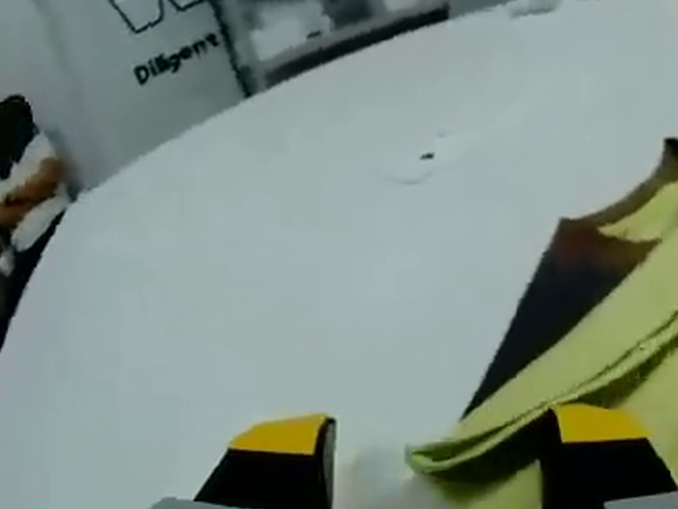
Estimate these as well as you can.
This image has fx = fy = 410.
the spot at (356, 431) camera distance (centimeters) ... 15
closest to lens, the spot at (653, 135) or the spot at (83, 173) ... spot at (653, 135)
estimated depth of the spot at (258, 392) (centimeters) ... 18
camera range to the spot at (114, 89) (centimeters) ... 197
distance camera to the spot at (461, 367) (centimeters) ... 15
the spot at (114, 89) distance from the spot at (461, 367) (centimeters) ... 247
